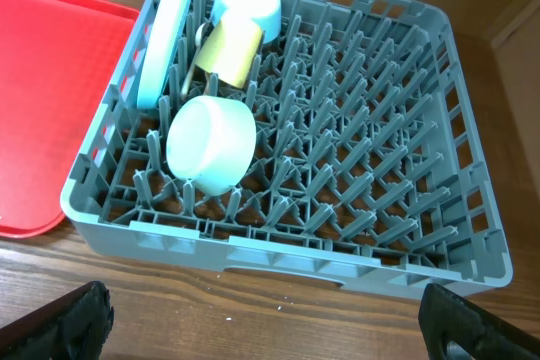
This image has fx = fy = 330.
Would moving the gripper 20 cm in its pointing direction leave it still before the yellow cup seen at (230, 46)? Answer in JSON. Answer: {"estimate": true}
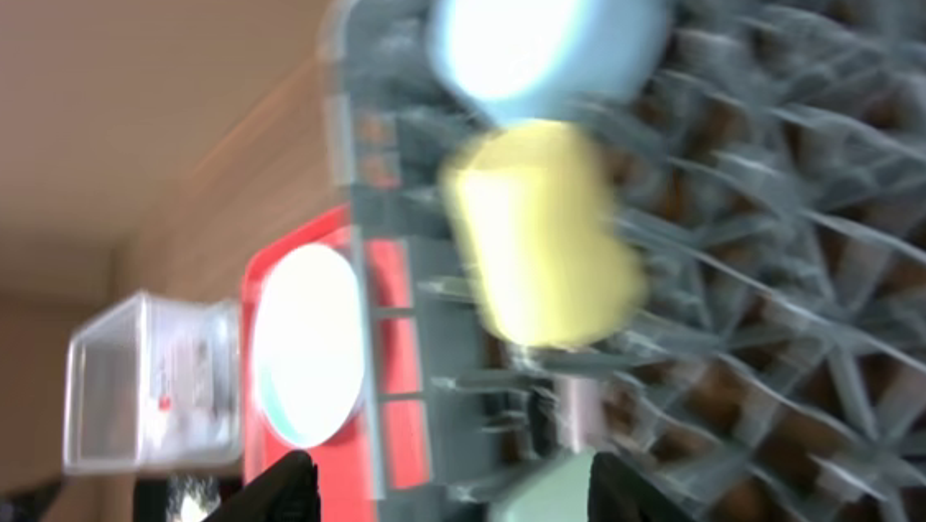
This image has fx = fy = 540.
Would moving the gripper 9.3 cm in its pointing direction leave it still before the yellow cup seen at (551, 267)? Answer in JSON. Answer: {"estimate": true}
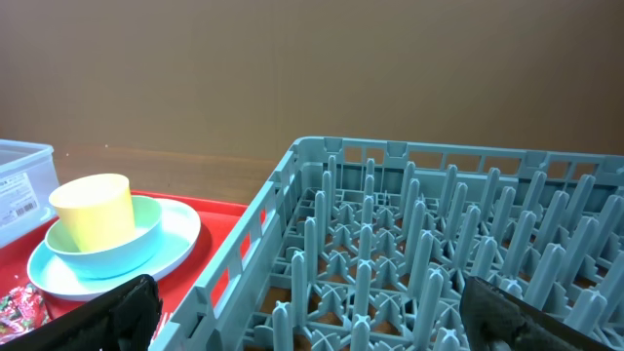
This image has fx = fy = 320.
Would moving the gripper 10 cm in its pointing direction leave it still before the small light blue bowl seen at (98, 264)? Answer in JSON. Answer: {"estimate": true}
